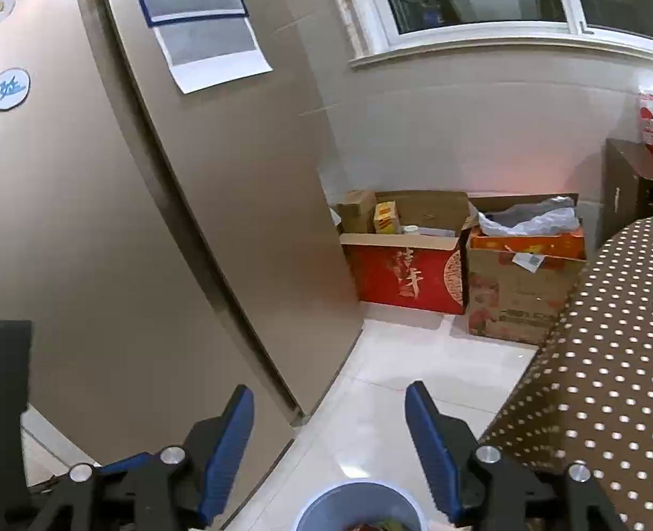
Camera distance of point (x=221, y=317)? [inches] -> 27.8 inches
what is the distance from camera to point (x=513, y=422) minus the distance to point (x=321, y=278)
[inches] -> -31.4 inches
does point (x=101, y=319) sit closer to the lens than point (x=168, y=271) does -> Yes
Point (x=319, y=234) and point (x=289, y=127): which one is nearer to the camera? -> Point (x=289, y=127)
